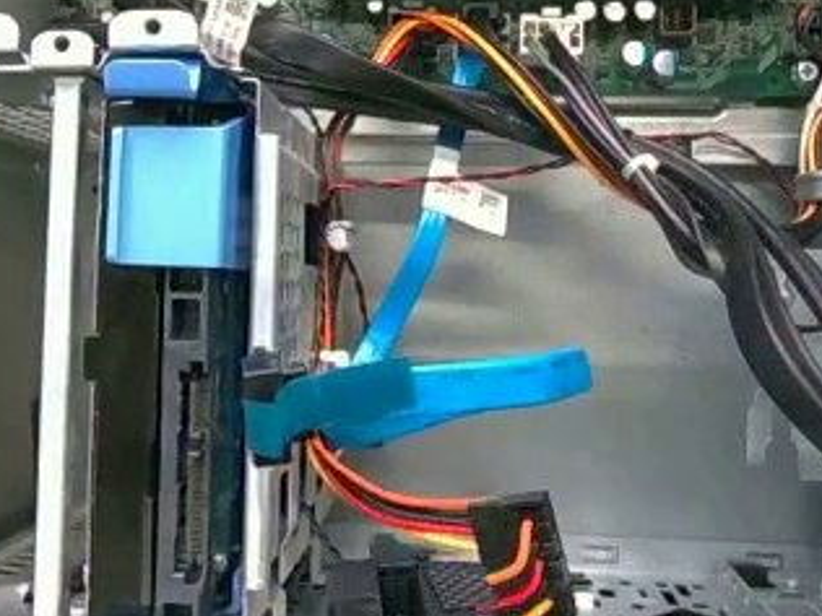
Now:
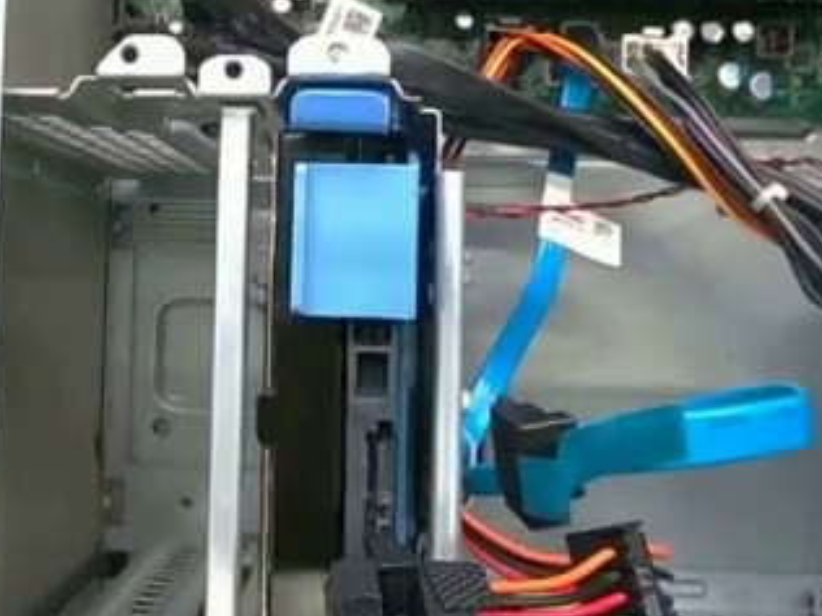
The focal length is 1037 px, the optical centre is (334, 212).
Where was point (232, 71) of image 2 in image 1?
[61, 45]
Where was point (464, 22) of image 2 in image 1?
[374, 6]
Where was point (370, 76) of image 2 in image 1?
[182, 47]
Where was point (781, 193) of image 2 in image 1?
[651, 162]
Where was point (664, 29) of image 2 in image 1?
[564, 9]
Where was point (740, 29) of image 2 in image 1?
[641, 8]
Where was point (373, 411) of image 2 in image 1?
[186, 353]
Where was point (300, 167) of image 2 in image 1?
[117, 130]
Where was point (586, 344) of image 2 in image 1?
[504, 316]
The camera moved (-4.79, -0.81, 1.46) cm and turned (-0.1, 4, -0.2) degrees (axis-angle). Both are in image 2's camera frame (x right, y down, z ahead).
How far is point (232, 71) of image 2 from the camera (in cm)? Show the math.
Match in image 1: (61, 45)
Lens distortion: small
Corrected for the turn = (61, 45) rotated by (0.1, -4, 0.2) degrees = (-17, 38)
Disparity in x = -17 - 232 = -249 px
Pixels from centre = -17 - 334 = -351 px
Depth = (focal length * move right - pixels from centre * move ahead) / disparity = (1037 * (-4.79) - (-351) * 1.46) / (-249) = (-4967.23 - (-512.46)) / (-249) = -4454.77 / (-249) = 17.9 cm
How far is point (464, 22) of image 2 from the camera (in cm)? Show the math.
Match in image 1: (374, 6)
Lens distortion: small
Corrected for the turn = (374, 6) rotated by (0.1, -4, 0.2) degrees = (302, 4)
Disparity in x = 302 - 464 = -162 px
Pixels from centre = 302 - 334 = -32 px
Depth = (focal length * move right - pixels from centre * move ahead) / disparity = (1037 * (-4.79) - (-32) * 1.46) / (-162) = (-4967.23 - (-46.72)) / (-162) = -4920.51 / (-162) = 30.4 cm
